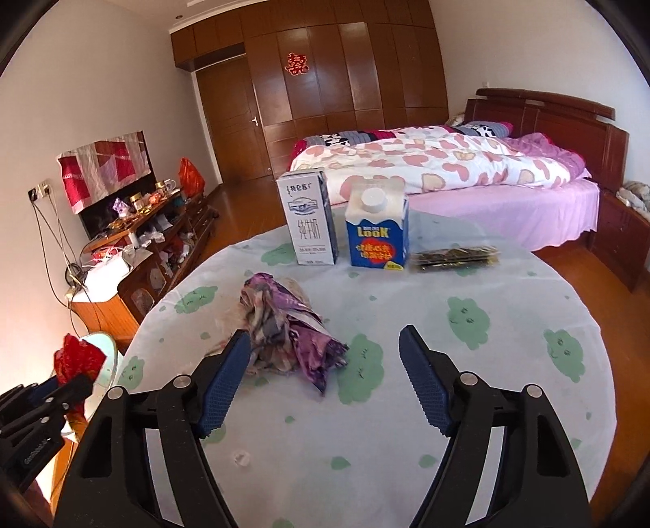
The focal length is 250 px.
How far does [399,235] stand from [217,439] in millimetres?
285

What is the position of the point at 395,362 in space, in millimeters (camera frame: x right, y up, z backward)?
(65, -84, -203)

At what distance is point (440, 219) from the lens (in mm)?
384

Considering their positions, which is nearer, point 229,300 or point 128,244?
point 229,300

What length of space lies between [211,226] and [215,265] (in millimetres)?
1958

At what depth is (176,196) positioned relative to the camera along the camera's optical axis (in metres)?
1.599

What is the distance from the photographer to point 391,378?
0.627ft

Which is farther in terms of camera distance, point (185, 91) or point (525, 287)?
point (185, 91)

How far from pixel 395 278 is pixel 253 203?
2.660 m

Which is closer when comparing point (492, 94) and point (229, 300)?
point (229, 300)

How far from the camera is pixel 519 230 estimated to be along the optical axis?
2.912 ft

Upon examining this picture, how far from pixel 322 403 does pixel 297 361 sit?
1.81 inches

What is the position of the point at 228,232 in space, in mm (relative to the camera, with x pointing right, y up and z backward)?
(-813, 294, -2082)

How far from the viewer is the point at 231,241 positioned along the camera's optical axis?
1.911 metres

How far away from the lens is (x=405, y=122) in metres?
2.927

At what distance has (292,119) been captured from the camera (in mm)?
2840

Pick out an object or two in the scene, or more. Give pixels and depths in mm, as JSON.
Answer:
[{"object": "blue Look carton", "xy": [378, 230], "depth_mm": 295}, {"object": "dark flat packet", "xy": [455, 258], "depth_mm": 281}, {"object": "milk carton", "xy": [307, 217], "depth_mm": 314}, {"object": "crumpled purple wrapper wad", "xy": [289, 329], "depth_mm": 211}]

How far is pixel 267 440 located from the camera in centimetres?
16.0
